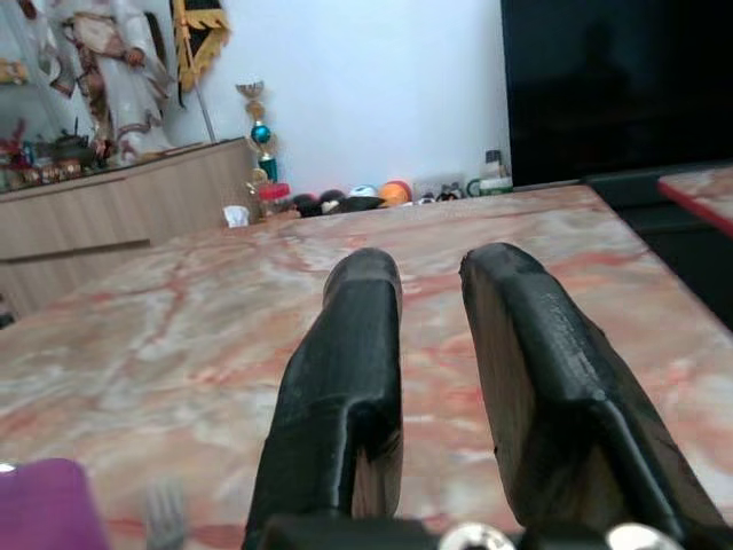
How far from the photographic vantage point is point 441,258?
0.614m

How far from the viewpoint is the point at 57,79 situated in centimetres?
140.5

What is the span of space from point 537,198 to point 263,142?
3.309 feet

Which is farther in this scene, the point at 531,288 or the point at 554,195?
the point at 554,195

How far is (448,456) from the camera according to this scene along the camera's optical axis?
0.270 meters

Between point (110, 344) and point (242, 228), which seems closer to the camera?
point (110, 344)

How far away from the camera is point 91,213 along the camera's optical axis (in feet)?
3.656

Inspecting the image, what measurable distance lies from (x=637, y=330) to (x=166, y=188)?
1.117 meters

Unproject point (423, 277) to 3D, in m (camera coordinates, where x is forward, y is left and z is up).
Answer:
(0.556, -0.067, -0.010)

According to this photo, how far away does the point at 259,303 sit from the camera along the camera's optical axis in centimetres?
56.1

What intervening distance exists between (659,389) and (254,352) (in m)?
0.325

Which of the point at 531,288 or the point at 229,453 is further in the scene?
the point at 229,453

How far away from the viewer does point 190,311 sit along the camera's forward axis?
0.569m

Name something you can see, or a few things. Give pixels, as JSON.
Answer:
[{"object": "cup", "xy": [39, 504]}]

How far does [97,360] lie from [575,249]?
54.3 centimetres

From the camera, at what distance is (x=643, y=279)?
1.451 feet

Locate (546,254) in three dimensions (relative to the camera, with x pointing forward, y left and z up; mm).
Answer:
(540, -210, 17)

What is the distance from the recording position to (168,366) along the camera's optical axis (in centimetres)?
43.8
